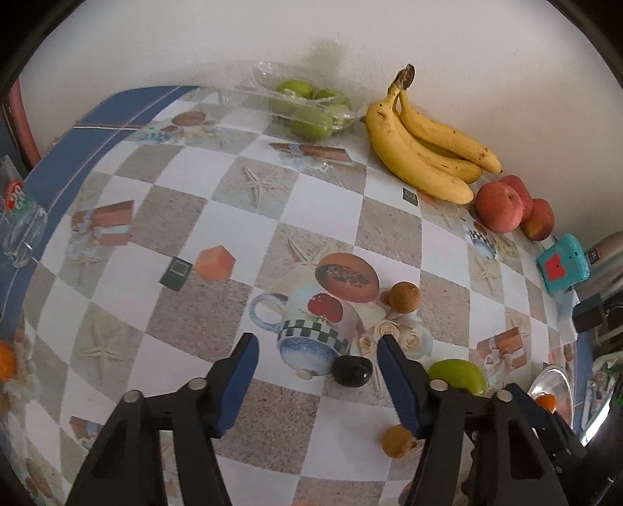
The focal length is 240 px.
[request] Measured from the camera, is the small dark fruit at (x=352, y=370) farther than the point at (x=379, y=302)? Yes or no?
[reply] No.
[request] I'd like the distance from the camera to the point at (x=371, y=413).
[reply] The depth is 148 mm.
[request] How far away does the point at (x=512, y=292) sit from the point where this was shot?
[reply] Roughly 228 mm from the viewpoint.
[request] How far back from the lens is the point at (x=270, y=255)?
[reply] That's 183 mm.
